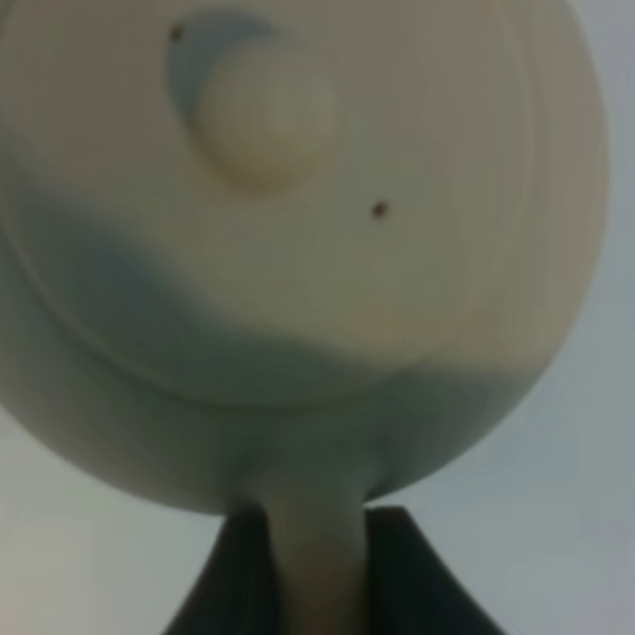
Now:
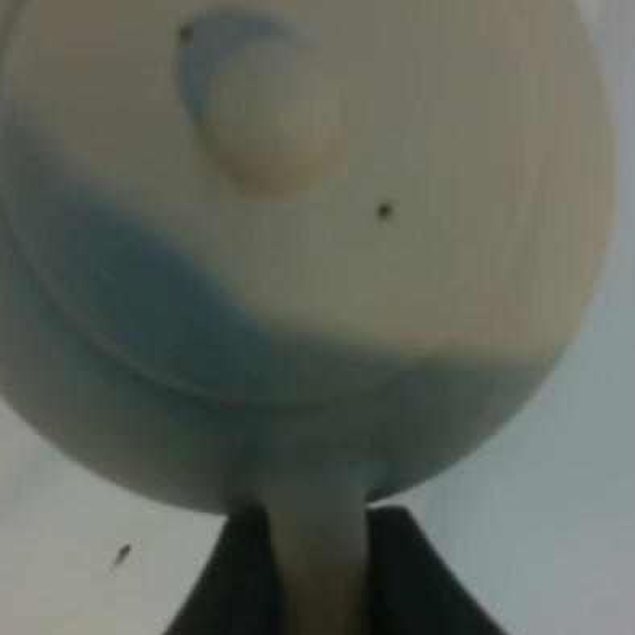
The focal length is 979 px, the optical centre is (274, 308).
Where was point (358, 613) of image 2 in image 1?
on the gripper
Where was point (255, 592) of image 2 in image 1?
on the gripper
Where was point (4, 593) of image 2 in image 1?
out of view
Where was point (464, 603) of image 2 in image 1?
on the gripper
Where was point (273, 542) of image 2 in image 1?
on the gripper
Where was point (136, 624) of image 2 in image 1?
out of view
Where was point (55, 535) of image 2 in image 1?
out of view
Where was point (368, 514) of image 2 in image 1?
on the gripper
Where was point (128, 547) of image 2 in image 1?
out of view
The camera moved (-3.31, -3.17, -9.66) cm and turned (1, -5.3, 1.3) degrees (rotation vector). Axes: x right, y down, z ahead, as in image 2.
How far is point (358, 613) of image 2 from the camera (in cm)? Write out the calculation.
In image 1: it moves with the camera, so can't triangulate
Depth by eye ≈ 10.2 cm
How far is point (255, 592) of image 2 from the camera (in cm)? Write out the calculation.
In image 1: it moves with the camera, so can't triangulate
Depth by eye ≈ 9.5 cm
